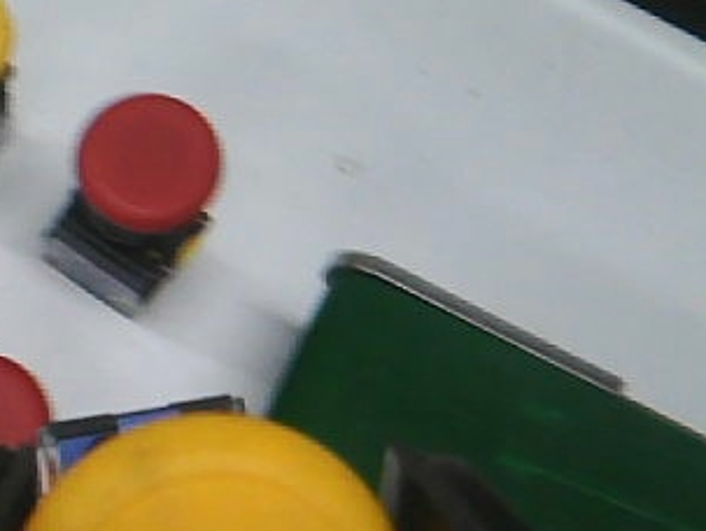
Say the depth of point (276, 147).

~0.374 m

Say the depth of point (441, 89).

~0.401 m

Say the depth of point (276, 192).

~0.368 m

